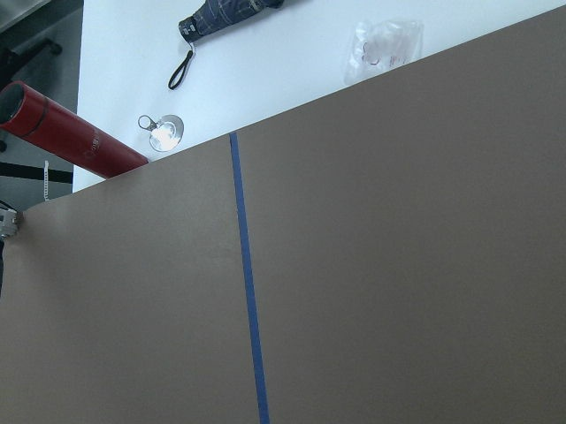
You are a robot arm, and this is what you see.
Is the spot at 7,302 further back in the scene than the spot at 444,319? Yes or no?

Yes

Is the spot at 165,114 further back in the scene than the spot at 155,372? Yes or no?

Yes

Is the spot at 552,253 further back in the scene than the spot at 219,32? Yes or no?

No

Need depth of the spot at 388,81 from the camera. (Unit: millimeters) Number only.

443

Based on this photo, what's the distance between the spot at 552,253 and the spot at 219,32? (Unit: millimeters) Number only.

619

